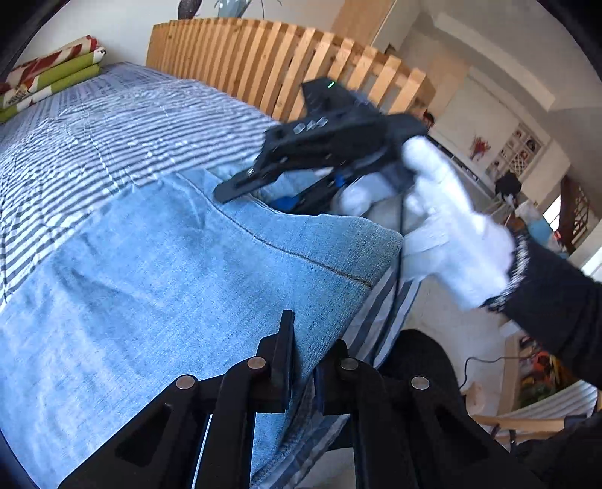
A straight line from the wooden slatted headboard @ (301, 56) to point (271, 372) would be 26.8 inches long.
Weighing point (271, 372) against the wooden slatted headboard @ (301, 56) for camera distance, the nearer is point (271, 372).
Along the optical axis, point (132, 210) is offset behind point (108, 319) by 3.4 inches.
Comparing how far point (197, 233) and point (195, 396) are from the camera, the nearer is point (195, 396).
A string stretched from point (330, 413) to point (197, 233) would measure 8.9 inches.
Looking through the camera, point (330, 413) is about 2.6 inches away.
